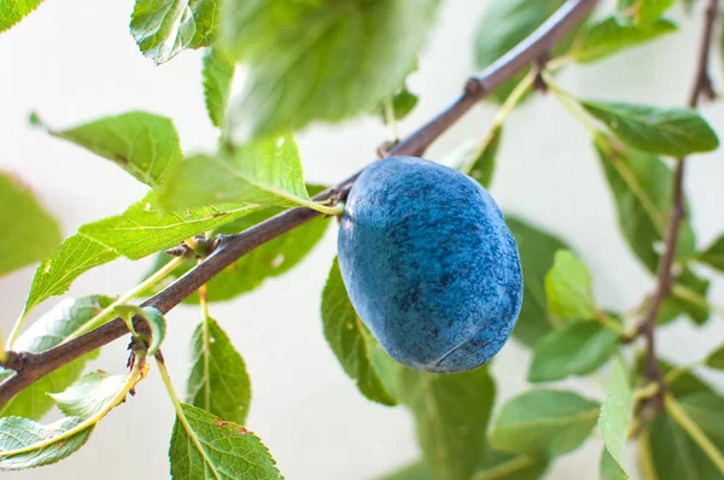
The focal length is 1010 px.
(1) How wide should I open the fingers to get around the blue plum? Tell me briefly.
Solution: About 3.7 cm.
